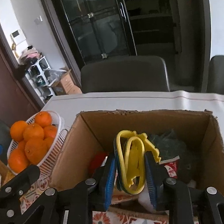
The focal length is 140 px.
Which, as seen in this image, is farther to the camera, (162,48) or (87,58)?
(162,48)

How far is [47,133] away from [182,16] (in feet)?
4.67

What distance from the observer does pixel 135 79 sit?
0.49m

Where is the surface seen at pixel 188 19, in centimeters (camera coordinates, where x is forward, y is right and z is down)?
(92.1, 69.7, -92.1)

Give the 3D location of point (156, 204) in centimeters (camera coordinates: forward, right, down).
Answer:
(5.8, 2.3, 5.0)

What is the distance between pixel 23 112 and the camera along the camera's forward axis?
5.642ft

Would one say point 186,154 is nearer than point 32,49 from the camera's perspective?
Yes

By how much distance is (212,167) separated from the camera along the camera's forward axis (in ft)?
0.47

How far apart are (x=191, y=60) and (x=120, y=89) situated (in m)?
1.18

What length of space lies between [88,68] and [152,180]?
1.801 ft

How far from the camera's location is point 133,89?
510 mm

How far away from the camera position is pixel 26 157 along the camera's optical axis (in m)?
0.31

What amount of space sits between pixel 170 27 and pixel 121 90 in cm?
274.5

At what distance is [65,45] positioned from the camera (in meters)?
1.41

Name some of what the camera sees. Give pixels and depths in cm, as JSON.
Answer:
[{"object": "open cardboard box", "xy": [218, 145], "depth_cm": 13.2}]

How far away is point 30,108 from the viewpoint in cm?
182.8

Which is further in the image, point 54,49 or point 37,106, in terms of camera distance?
point 37,106

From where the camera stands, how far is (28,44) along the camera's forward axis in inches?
58.52
